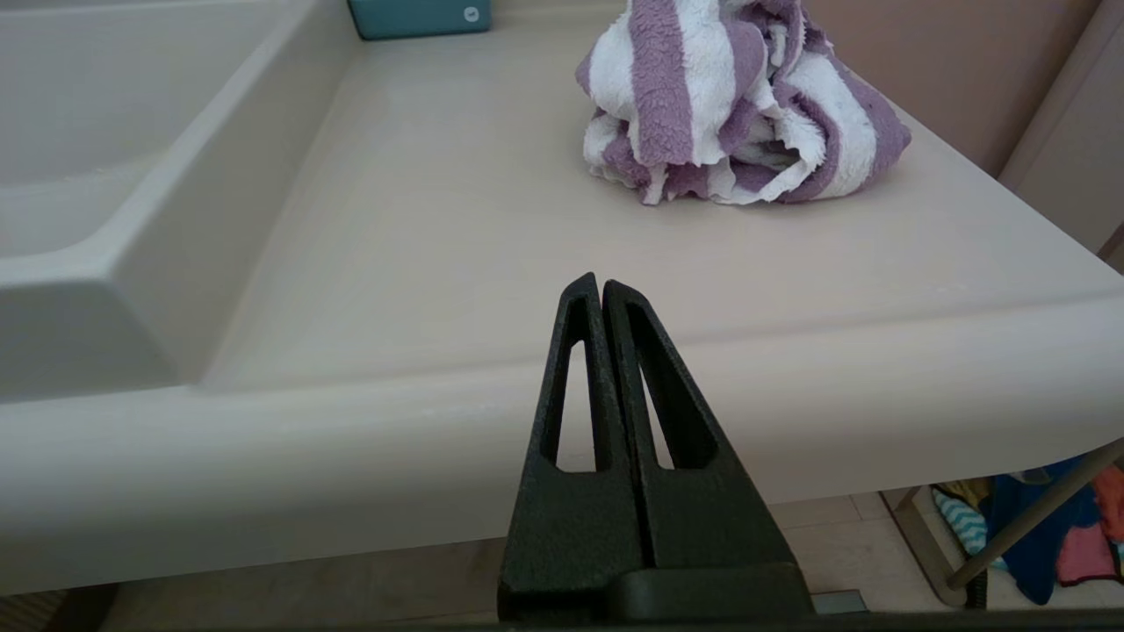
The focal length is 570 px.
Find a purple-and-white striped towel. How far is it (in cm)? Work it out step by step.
Location: (739, 121)
Endpoints: (594, 102), (887, 102)
Span in the image = 887 - 594 = 293 px
Actual span ~ 13.7 cm
Distance = focal length * actual span / span in the image = 570 * 13.7 / 293 = 26.7 cm
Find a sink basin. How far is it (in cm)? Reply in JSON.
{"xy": [162, 124], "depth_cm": 41.4}
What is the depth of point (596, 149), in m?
0.262
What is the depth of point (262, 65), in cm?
28.5
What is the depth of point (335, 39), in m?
0.394
